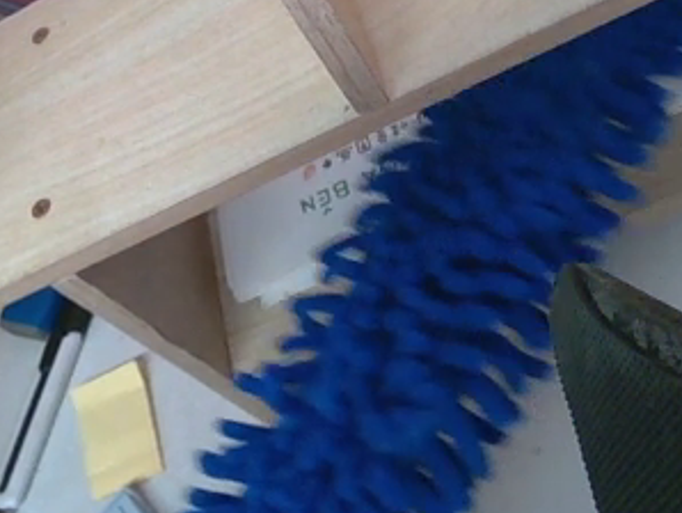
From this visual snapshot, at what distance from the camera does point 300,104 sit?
0.30 meters

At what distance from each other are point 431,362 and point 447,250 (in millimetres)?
38

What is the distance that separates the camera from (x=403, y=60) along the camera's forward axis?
0.948ft

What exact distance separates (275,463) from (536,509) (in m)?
0.21

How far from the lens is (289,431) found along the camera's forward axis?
300mm

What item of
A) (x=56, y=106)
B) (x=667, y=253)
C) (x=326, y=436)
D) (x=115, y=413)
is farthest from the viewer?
(x=115, y=413)

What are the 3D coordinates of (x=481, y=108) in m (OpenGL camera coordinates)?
(0.049, 0.051, -0.316)

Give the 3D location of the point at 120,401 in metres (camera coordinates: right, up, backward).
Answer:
(-0.142, -0.093, -0.585)

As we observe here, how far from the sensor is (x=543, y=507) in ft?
1.51

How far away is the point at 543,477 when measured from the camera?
1.530 ft

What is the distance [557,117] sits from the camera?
1.002 ft

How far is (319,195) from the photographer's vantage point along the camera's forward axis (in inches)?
16.65

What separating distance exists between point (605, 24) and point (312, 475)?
176 mm

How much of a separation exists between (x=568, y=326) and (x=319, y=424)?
15.9 cm

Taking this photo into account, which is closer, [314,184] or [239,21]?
[239,21]

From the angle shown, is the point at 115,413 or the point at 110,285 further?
the point at 115,413

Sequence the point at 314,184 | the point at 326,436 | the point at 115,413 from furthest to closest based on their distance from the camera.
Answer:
the point at 115,413, the point at 314,184, the point at 326,436

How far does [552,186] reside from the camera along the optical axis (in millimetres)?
302

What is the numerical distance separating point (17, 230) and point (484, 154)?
17.2cm

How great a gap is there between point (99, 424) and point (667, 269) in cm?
35.4

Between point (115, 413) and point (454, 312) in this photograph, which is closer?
point (454, 312)

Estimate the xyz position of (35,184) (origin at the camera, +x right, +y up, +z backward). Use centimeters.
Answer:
(-11.6, 2.7, -33.7)

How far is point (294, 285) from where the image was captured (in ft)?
1.36
